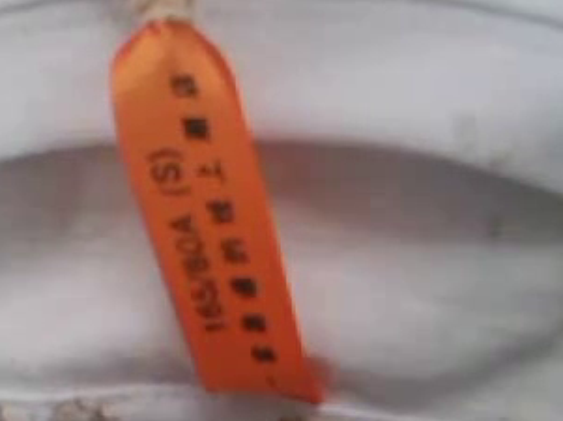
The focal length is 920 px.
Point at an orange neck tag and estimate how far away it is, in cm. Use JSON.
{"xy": [187, 150], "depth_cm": 10.0}
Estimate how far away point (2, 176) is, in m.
0.113
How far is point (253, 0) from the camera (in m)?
0.102
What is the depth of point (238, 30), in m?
0.102
